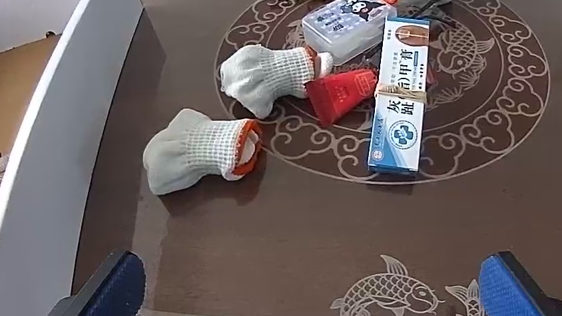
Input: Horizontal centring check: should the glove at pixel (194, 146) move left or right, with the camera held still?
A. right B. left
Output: A
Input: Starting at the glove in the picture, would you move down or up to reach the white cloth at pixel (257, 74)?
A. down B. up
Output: B
